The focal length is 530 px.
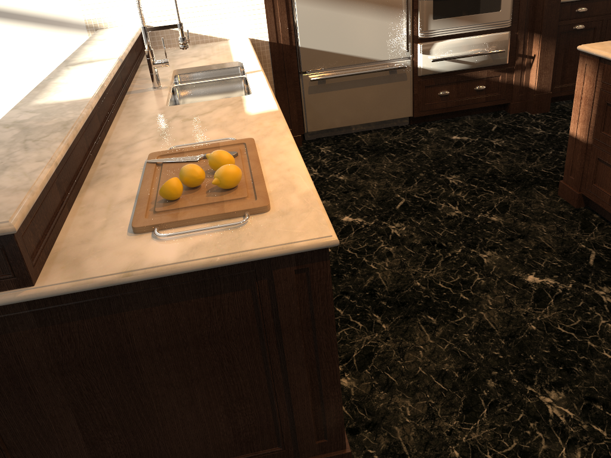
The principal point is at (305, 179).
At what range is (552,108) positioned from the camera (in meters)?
4.53

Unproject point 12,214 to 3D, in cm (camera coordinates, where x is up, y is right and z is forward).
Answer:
(-8, -67, 120)

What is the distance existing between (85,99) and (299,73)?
7.37 ft

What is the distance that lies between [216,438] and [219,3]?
2.97m

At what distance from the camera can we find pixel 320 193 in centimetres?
351

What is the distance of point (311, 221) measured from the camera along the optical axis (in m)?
1.41

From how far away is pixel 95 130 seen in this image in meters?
2.08

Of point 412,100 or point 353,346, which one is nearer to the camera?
point 353,346

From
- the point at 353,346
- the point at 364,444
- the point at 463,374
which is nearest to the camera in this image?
the point at 364,444

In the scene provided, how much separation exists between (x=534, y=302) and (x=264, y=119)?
1457 millimetres

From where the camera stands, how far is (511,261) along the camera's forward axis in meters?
2.66

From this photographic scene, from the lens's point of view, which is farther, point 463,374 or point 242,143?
point 463,374

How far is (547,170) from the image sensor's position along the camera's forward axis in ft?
11.5

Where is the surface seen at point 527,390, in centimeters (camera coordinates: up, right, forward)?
(-78, 82, 195)

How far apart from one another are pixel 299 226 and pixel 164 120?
1.15 meters

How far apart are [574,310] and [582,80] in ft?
4.17

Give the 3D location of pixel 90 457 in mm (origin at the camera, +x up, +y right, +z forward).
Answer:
(-815, -629, 1544)

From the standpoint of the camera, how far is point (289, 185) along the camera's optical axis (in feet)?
5.30

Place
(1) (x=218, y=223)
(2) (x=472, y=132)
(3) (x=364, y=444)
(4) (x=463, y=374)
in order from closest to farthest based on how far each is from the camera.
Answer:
1. (1) (x=218, y=223)
2. (3) (x=364, y=444)
3. (4) (x=463, y=374)
4. (2) (x=472, y=132)

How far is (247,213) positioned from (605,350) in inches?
62.9

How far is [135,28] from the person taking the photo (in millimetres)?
3562

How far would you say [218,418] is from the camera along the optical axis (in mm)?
1570

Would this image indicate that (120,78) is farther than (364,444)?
Yes
